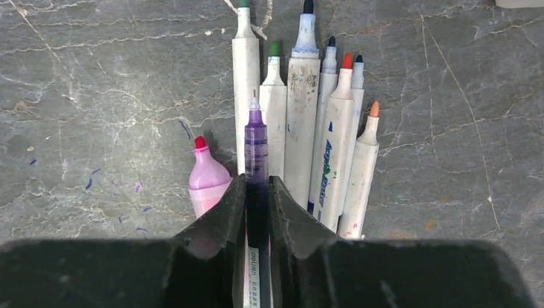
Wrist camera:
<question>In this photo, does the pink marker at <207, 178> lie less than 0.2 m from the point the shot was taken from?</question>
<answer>yes</answer>
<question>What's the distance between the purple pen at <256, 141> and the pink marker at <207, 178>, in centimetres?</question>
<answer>I get 5 cm.</answer>
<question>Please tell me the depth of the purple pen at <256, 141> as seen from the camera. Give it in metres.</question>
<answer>Its depth is about 0.12 m.</answer>
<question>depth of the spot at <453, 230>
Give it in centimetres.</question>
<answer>Around 19 cm.</answer>
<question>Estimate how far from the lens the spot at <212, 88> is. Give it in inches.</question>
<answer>Approximately 6 in.</answer>
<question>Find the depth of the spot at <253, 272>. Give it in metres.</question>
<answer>The camera is 0.13 m from the spot at <253, 272>.</answer>
